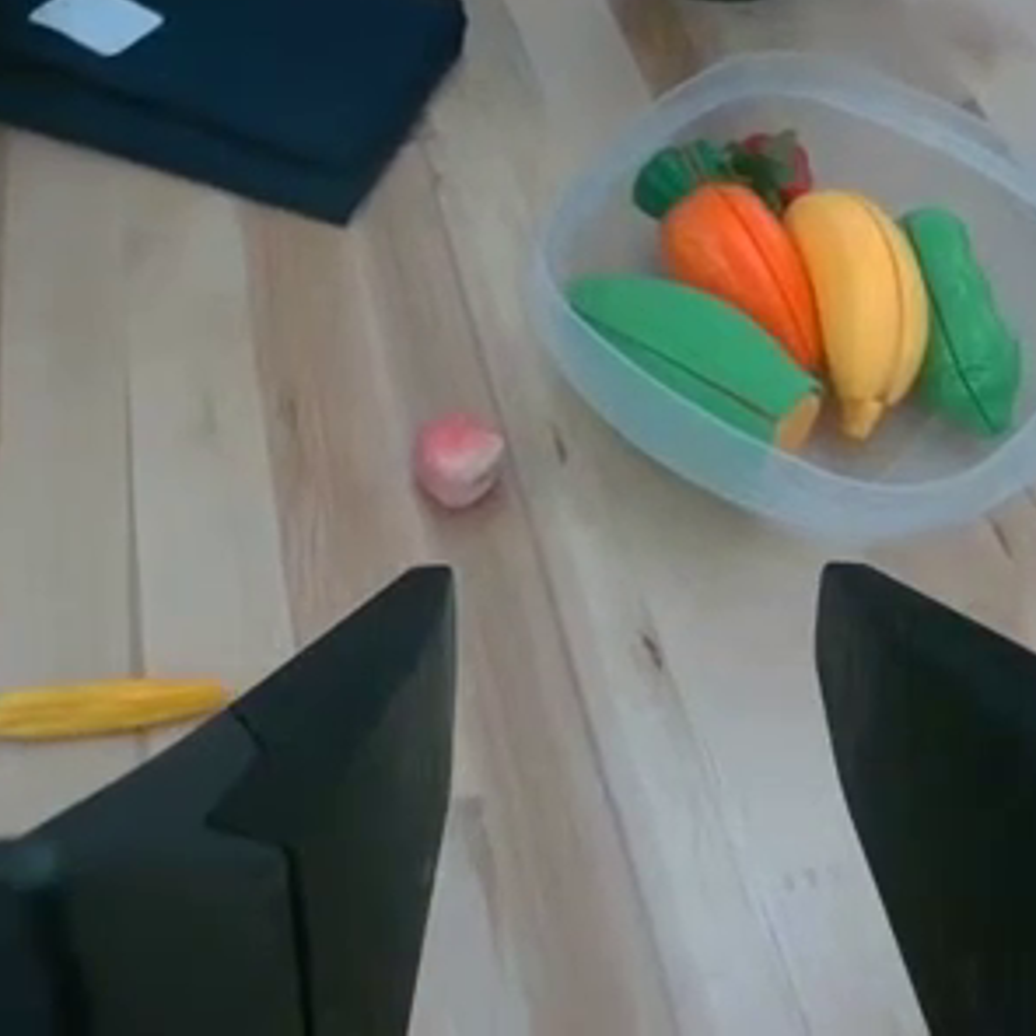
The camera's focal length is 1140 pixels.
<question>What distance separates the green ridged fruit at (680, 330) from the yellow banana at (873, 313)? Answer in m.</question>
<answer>0.065</answer>
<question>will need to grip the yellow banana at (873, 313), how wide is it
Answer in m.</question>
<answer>0.035</answer>
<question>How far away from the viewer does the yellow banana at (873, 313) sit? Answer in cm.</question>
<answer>35.9</answer>
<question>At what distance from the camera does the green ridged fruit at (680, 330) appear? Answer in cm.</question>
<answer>34.4</answer>
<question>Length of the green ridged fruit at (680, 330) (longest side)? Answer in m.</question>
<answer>0.081</answer>
